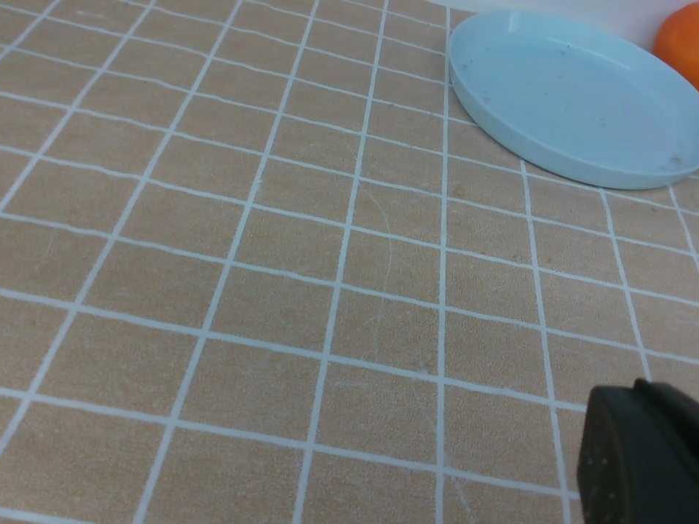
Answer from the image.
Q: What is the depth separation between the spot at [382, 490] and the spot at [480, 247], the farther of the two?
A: about 9.8 centimeters
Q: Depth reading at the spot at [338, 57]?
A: about 42.9 centimeters
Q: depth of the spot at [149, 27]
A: about 40.2 centimeters
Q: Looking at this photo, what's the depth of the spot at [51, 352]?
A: about 24.3 centimeters
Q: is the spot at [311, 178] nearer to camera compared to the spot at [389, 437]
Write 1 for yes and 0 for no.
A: 0
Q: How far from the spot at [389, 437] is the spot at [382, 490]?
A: about 2.2 centimeters
